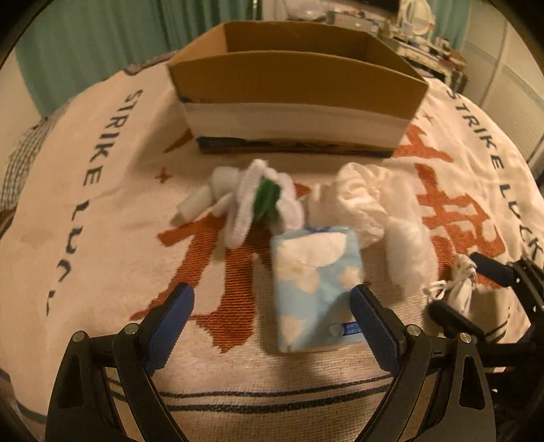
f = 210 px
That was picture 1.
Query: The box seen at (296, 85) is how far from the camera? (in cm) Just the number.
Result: 12.9
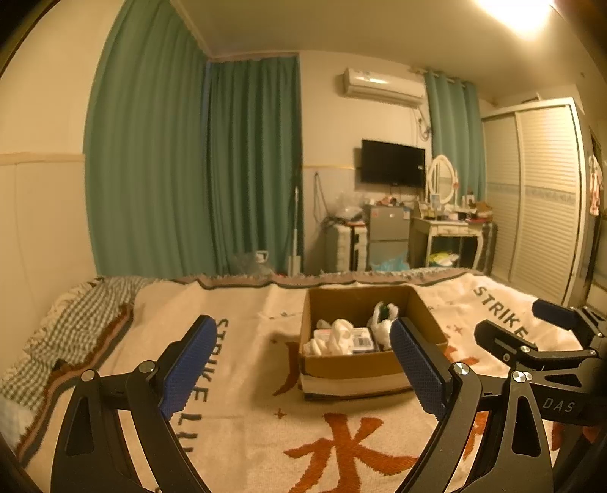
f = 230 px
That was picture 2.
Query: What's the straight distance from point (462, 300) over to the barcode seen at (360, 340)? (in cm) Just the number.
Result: 37.8
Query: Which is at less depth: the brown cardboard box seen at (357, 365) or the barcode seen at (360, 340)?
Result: brown cardboard box
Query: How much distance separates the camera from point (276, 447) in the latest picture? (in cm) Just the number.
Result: 23.7
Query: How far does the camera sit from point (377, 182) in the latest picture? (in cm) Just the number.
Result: 214.4
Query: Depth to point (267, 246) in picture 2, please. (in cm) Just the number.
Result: 232.5
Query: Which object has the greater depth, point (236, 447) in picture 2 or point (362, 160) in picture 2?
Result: point (362, 160) in picture 2
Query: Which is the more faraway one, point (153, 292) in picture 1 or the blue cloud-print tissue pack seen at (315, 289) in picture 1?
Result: point (153, 292) in picture 1
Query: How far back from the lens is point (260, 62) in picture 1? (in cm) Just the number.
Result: 11.2
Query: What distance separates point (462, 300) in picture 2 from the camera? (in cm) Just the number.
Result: 52.9
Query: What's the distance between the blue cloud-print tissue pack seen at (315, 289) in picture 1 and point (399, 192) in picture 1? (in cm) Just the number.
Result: 10.0
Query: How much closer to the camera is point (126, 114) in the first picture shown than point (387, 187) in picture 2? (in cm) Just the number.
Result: 191.0
